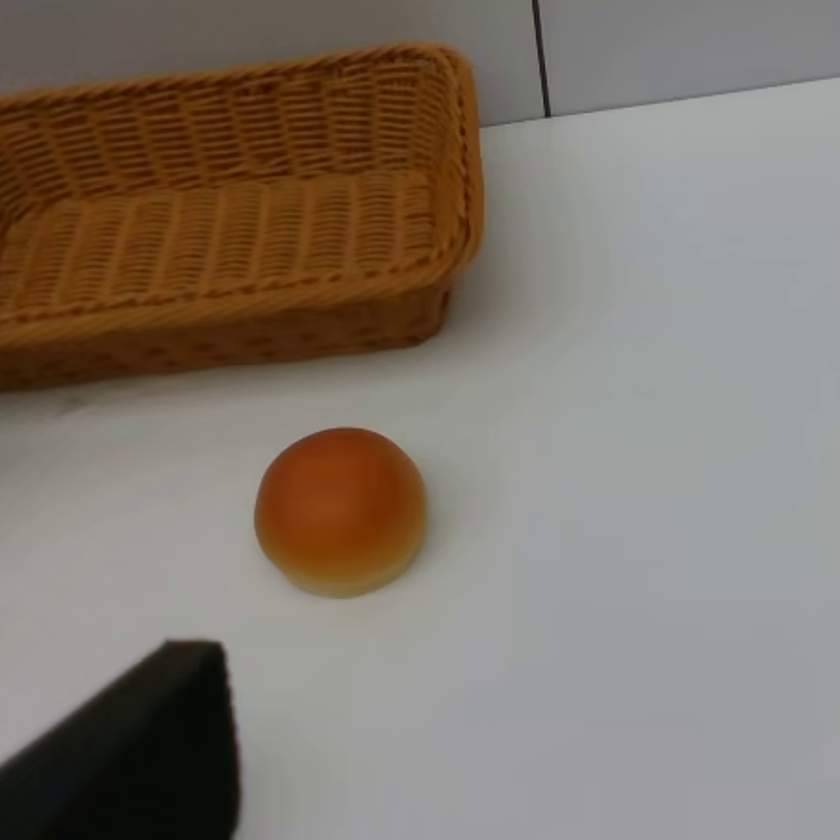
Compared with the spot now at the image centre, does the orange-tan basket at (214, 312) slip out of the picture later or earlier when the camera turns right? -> earlier
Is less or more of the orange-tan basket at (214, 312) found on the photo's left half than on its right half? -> more
